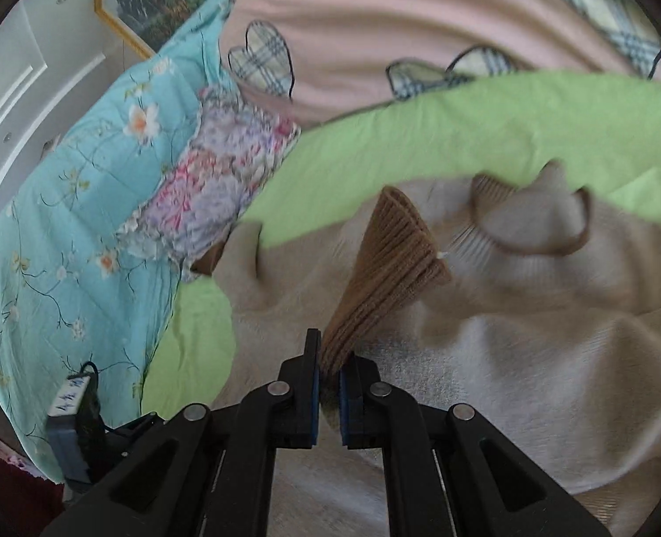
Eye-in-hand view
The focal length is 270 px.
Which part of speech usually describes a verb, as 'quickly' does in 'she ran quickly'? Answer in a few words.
An adverb
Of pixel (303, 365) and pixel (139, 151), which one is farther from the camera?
pixel (139, 151)
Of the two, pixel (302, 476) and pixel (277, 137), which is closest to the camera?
pixel (302, 476)
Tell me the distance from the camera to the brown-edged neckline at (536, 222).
12.8 cm
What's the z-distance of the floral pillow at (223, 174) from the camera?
53.6 cm
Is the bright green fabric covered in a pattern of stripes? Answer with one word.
No
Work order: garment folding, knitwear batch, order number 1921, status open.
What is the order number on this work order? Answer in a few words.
Order number 1921
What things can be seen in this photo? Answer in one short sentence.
A beige sweater with a brown cuff, green bedding, light blue floral fabric, a ruffled floral cushion, pink fabric with plaid hearts, part of a picture frame and a black gripper.
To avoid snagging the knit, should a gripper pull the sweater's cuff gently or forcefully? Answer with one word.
Gently
